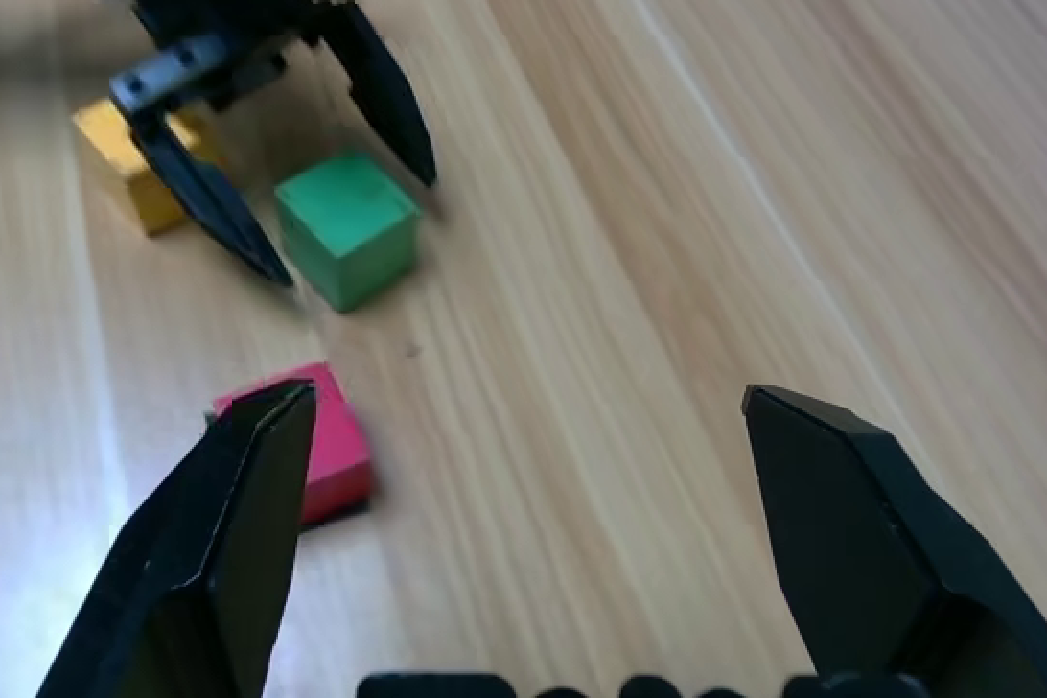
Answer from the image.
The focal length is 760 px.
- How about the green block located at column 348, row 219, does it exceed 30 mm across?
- Yep.
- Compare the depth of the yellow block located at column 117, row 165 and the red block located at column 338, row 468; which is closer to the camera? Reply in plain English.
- Between the yellow block located at column 117, row 165 and the red block located at column 338, row 468, the lens is nearest to the red block.
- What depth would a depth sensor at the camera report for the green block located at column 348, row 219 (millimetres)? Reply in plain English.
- The distance between the lens and the green block located at column 348, row 219 is 292 mm.
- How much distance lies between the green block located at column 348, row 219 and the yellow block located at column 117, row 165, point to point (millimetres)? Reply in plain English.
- The distance from the green block located at column 348, row 219 to the yellow block located at column 117, row 165 is 93 mm.
